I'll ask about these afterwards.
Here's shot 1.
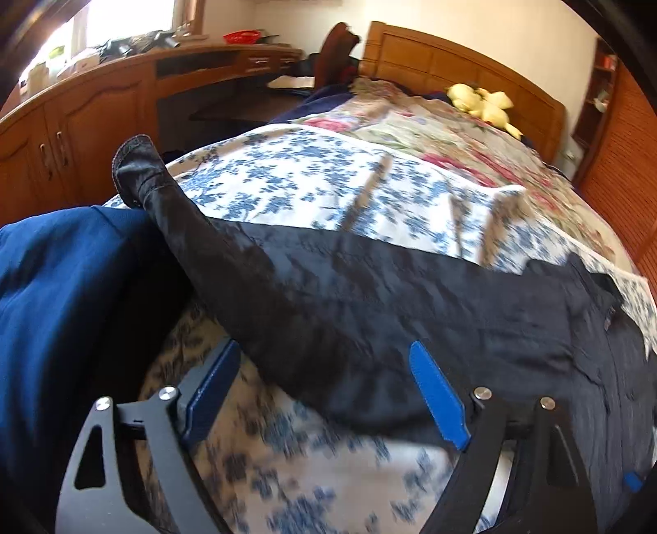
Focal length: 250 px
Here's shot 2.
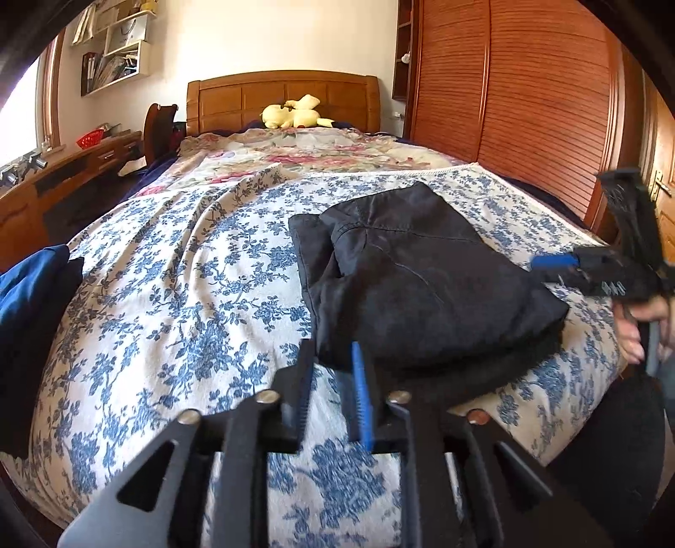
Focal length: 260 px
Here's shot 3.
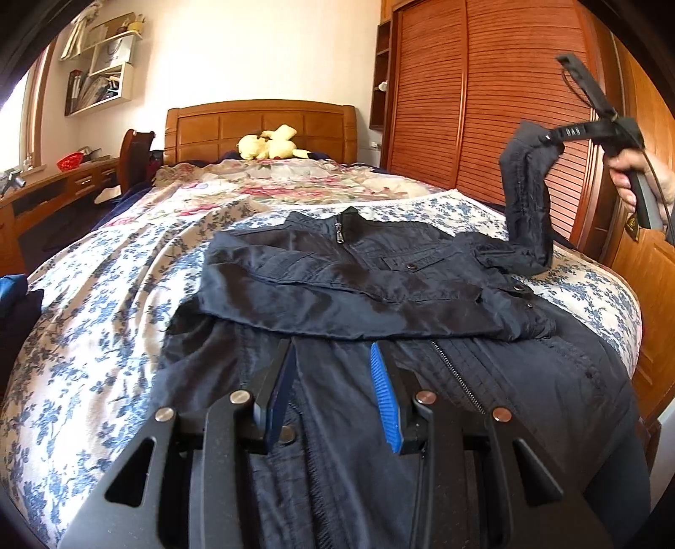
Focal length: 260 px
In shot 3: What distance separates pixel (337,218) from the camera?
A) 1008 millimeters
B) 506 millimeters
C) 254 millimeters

B

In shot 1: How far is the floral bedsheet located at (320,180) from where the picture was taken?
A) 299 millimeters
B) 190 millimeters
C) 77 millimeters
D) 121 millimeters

A

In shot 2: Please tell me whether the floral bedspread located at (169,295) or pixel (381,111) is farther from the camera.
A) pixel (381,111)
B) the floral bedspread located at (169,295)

A

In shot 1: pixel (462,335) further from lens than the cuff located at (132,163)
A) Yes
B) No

A

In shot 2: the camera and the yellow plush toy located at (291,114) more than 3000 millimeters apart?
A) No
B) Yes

A

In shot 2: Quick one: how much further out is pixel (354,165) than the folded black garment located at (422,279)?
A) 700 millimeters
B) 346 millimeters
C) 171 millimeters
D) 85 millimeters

A

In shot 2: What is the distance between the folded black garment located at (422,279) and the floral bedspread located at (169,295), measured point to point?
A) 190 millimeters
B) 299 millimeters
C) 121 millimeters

B

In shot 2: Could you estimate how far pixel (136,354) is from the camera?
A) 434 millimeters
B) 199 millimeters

B

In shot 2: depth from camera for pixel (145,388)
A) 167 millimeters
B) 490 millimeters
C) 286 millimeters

A

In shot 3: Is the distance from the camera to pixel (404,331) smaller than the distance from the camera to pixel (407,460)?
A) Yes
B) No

B

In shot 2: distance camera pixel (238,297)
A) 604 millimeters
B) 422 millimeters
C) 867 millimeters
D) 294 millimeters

D

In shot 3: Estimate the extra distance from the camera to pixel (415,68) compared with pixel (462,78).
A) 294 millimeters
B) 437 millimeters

A

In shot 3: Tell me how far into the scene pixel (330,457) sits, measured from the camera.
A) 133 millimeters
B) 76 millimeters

A

